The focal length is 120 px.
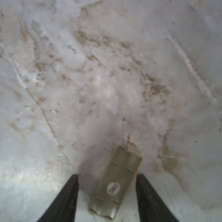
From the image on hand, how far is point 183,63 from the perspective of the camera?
10.5 cm

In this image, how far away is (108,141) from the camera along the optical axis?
0.328 ft

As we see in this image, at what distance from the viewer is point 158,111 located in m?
0.104

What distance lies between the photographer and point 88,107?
0.097 m

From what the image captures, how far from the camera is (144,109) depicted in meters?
0.102

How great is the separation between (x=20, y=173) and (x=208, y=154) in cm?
15.6

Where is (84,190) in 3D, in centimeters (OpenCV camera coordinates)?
(-2.2, 6.0, 10.0)

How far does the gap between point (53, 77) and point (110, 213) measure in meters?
0.110

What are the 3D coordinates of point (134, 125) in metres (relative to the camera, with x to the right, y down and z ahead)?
(0.019, 0.011, 0.102)

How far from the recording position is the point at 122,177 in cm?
10.0

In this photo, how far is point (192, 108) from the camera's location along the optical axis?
10.8 cm

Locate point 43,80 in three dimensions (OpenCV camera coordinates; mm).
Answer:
(-50, -21, 92)

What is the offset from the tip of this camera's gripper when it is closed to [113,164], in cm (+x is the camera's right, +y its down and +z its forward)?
(0.6, -1.0, 0.5)

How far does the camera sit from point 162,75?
103mm

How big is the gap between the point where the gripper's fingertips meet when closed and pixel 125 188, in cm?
1.9

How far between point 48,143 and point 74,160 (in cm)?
2.3

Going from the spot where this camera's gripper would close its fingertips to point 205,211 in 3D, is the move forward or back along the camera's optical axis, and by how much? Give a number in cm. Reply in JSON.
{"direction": "forward", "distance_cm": 2.0}

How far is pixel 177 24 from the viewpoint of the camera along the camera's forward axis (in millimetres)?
102

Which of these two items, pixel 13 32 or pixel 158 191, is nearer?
pixel 13 32

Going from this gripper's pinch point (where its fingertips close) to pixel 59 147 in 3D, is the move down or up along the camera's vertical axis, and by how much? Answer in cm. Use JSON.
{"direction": "up", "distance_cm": 2.3}

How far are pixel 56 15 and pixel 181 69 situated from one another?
0.105m

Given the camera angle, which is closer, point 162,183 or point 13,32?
point 13,32

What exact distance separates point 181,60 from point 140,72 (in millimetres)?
36
